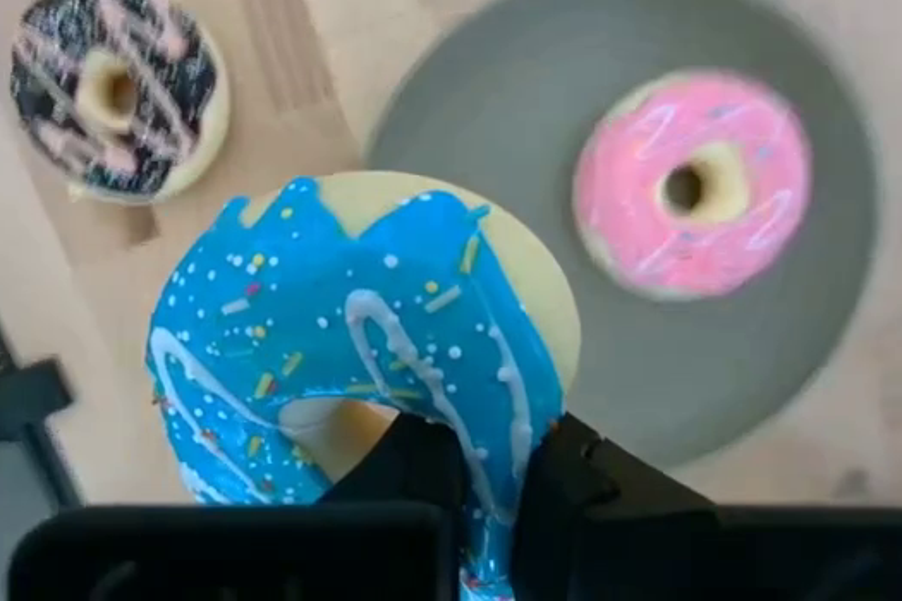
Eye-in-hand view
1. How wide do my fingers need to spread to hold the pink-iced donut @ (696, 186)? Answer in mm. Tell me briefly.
Around 87 millimeters across.
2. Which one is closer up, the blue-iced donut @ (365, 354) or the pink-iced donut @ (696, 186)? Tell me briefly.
Should be the blue-iced donut.
